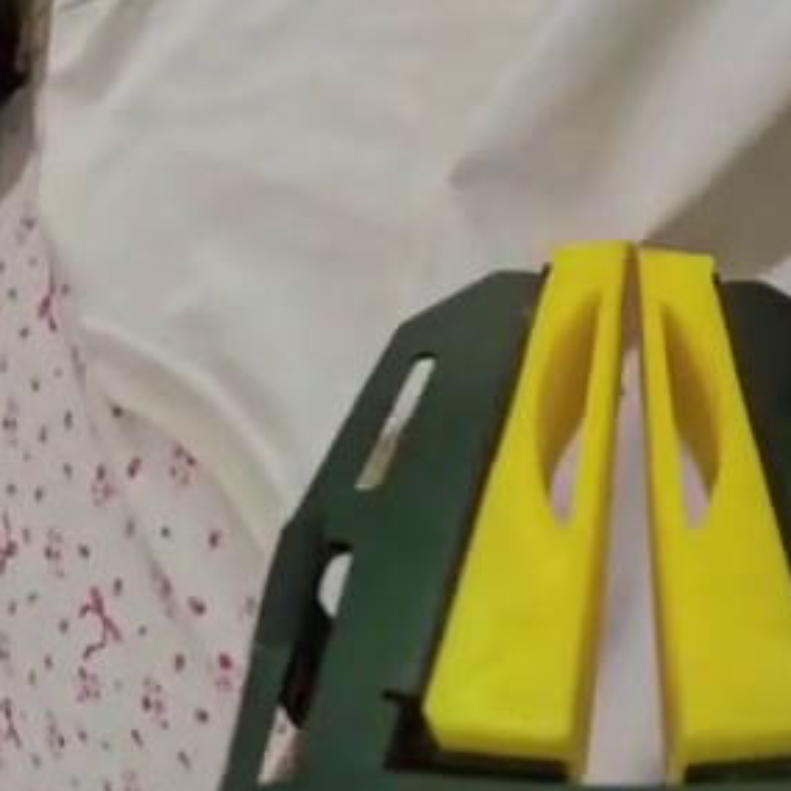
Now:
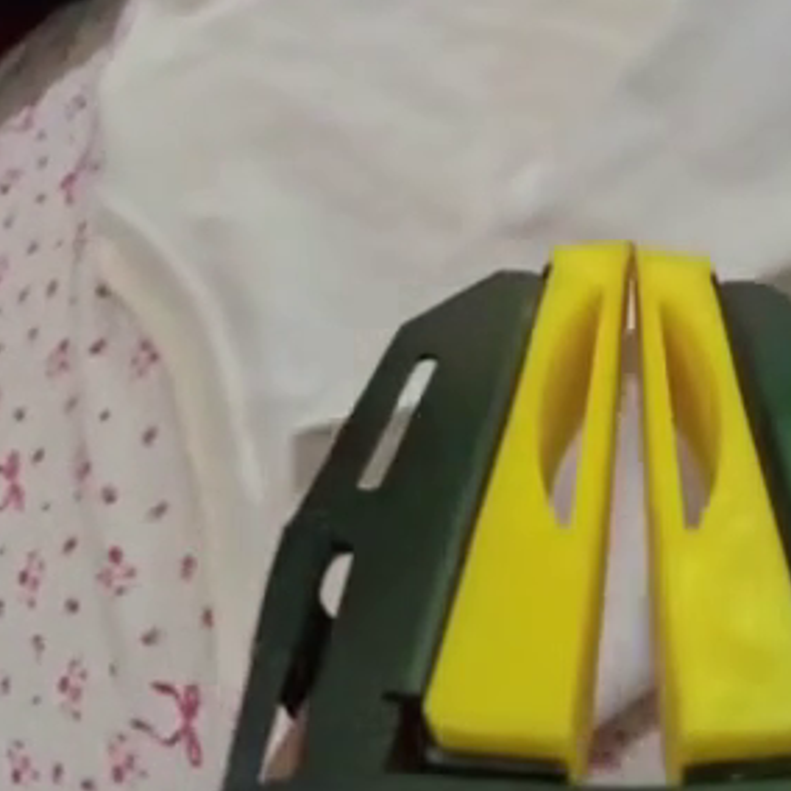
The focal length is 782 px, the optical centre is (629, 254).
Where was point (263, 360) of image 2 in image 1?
[293, 438]
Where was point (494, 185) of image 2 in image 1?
[459, 198]
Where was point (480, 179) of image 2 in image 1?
[444, 196]
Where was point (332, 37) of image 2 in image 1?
[248, 85]
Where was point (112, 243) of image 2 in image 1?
[108, 363]
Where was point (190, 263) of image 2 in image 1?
[190, 362]
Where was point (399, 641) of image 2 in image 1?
on the gripper
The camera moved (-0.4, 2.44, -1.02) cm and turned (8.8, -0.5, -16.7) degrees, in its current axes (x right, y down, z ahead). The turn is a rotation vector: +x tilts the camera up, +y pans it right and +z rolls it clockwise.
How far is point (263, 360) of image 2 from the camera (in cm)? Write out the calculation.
In image 1: (293, 438)
Lens distortion: too large to triangulate
Depth: about 21.4 cm
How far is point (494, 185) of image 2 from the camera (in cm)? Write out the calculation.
In image 1: (459, 198)
Lens distortion: small
With the camera's turn undone = (459, 198) rotated by (-8.8, 0.5, 16.7) degrees = (472, 271)
Disparity in y = 271 - 185 = 86 px
Pixels from centre = 271 - 254 = 17 px
Depth = (focal length * move down - pixels from centre * move ahead) / disparity = (782 * 2.44 - 17 * (-1.02)) / 86 = (1908.08 - (-17.34)) / 86 = 1925.42 / 86 = 22.4 cm
